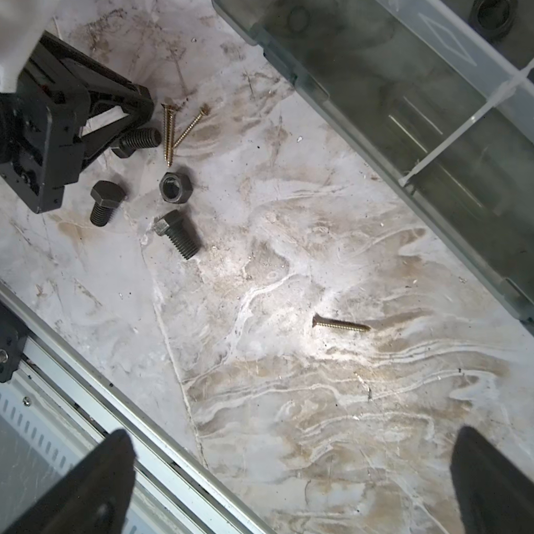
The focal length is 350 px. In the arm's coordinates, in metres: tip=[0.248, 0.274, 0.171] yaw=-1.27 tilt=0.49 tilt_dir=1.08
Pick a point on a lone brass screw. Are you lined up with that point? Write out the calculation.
Lone brass screw: pixel (341, 324)
Where the gripper would land: (371, 298)
Error right in the picture ≈ -0.019 m
Error up in the picture ≈ -0.018 m
Picture right, in the arm's axes = (cos(yaw), sin(yaw)) = (cos(-1.27), sin(-1.27)) = (0.296, -0.955)
Picture up, in the arm's axes = (-sin(yaw), cos(yaw)) = (0.955, 0.296)
Move = error right * picture right + error up * picture up = -0.019 * (0.296, -0.955) + (-0.018) * (0.955, 0.296) = (-0.023, 0.013) m
Goal = tip + move = (0.248, 0.274) + (-0.023, 0.013) = (0.225, 0.287) m
Distance to move = sqrt((-0.023)^2 + 0.013^2) = 0.026 m
Lined up (within 0.02 m)? 0.026 >= 0.02, so no
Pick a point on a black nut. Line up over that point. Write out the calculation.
Black nut: pixel (495, 11)
Where the gripper would land: (371, 298)
Error right in the picture ≈ 0.064 m
Error up in the picture ≈ 0.155 m
Picture right, in the arm's axes = (cos(yaw), sin(yaw)) = (cos(-1.27), sin(-1.27)) = (0.296, -0.955)
Picture up, in the arm's axes = (-sin(yaw), cos(yaw)) = (0.955, 0.296)
Move = error right * picture right + error up * picture up = 0.064 * (0.296, -0.955) + 0.155 * (0.955, 0.296) = (0.167, -0.015) m
Goal = tip + move = (0.248, 0.274) + (0.167, -0.015) = (0.415, 0.259) m
Distance to move = sqrt(0.167^2 + (-0.015)^2) = 0.168 m
Lined up to begin with (within 0.02 m)? 0.168 >= 0.02, so no
